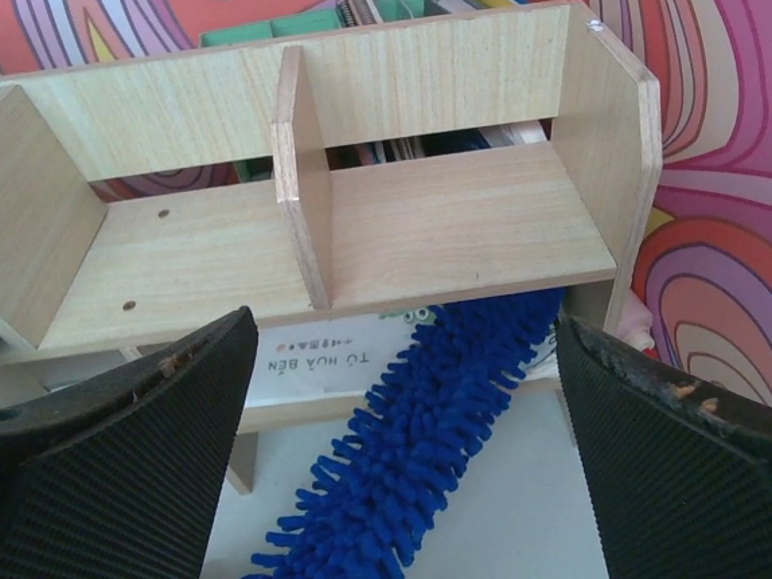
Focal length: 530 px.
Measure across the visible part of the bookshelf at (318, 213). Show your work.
Physical span ≈ 18.4 cm
Endpoints: (306, 35), (326, 317)
Apparent span = √((326 - 306)² + (317 - 35)²) = 283 px
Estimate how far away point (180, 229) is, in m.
0.40
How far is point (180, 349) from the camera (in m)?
0.11
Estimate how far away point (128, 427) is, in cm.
8.3
